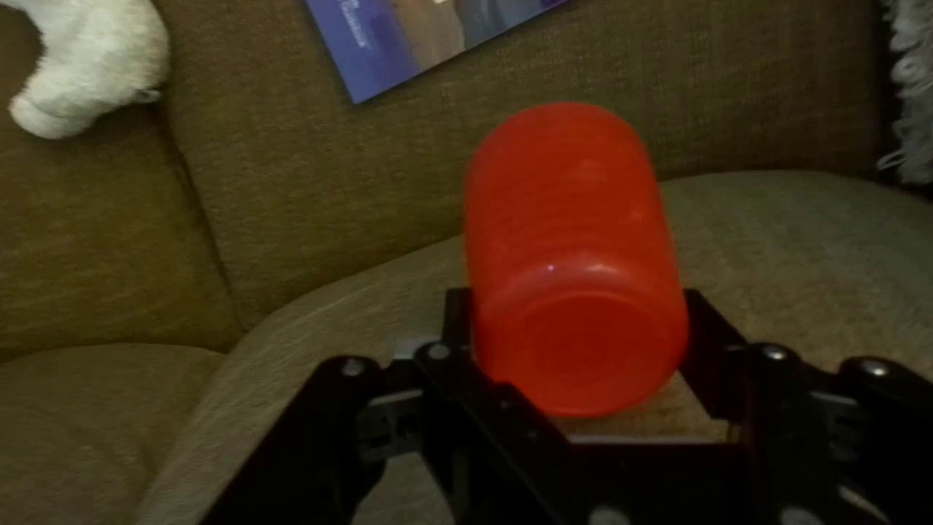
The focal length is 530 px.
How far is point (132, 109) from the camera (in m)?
0.423
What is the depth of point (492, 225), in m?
0.157
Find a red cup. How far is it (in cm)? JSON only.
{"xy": [578, 294], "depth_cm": 13.4}
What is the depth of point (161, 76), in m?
0.400
